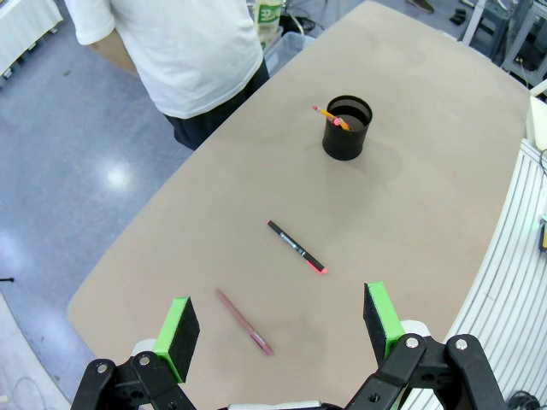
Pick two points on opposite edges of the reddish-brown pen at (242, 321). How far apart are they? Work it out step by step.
True size ≈ 14.4 cm
Opposite edges: (215, 289), (271, 355)
Size in pixels = √((271 − 215)² + (355 − 289)²) = 87 px
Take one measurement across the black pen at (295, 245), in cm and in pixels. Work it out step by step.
True size ≈ 13.5 cm
Opposite edges: (269, 221), (325, 274)
Size in pixels = √((325 − 269)² + (274 − 221)²) = 77 px
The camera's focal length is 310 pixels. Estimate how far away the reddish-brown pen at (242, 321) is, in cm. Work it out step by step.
Distance from the camera = focal length × true size / size in pixels = 310 × 14.4 / 87 = 51.3 cm
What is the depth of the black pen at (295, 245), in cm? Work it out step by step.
Distance from the camera = focal length × true size / size in pixels = 310 × 13.5 / 77 = 54.4 cm
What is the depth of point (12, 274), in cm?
151.9
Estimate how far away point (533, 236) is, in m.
0.634
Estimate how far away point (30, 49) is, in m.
2.522
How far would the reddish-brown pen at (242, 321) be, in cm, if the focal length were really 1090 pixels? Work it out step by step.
Distance from the camera = focal length × true size / size in pixels = 1090 × 14.4 / 87 = 180.4 cm
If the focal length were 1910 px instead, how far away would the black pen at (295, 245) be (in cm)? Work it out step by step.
Distance from the camera = focal length × true size / size in pixels = 1910 × 13.5 / 77 = 334.9 cm
